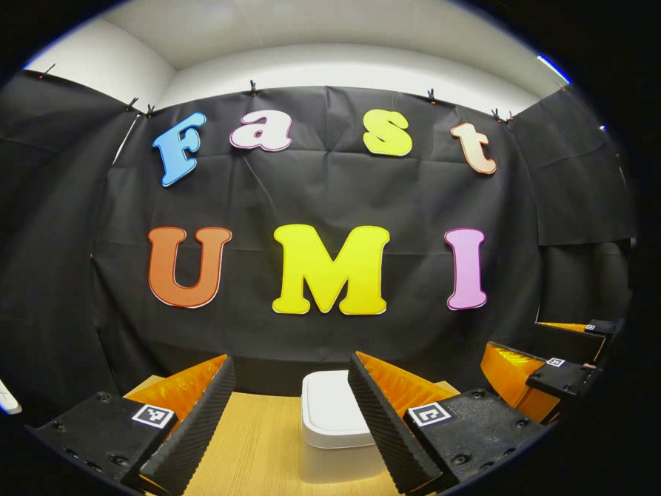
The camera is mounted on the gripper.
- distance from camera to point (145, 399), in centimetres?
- roughly 5.9 centimetres
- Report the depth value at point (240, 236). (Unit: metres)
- roughly 0.650 metres
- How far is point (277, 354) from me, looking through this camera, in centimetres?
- roughly 60.5 centimetres
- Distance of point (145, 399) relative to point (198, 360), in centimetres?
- roughly 66.6 centimetres
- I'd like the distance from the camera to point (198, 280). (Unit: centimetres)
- roughly 60.4 centimetres
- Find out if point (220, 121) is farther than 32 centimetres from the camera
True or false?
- true
